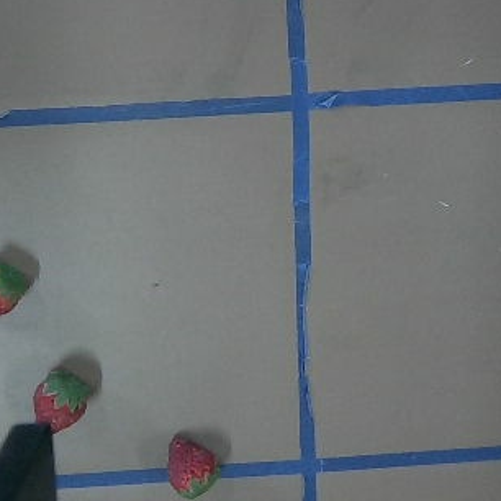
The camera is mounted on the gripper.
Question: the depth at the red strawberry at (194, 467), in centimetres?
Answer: roughly 46.3 cm

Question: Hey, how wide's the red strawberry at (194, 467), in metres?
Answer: roughly 0.030 m

